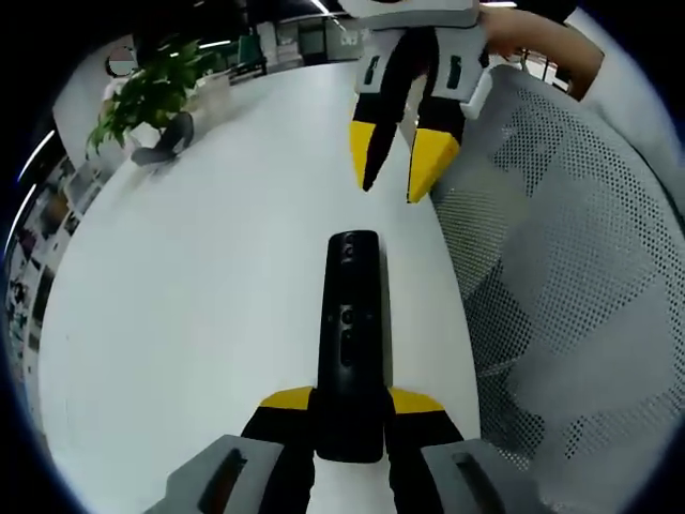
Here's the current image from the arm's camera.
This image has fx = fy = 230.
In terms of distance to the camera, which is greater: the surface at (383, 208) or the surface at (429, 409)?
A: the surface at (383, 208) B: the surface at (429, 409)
A
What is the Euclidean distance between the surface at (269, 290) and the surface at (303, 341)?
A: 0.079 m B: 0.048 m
B
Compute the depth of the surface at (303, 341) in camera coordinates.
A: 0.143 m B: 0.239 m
A
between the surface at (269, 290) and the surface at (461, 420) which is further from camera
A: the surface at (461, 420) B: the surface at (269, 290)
B
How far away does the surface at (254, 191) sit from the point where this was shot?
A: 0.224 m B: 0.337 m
A
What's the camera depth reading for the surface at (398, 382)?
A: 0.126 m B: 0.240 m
A
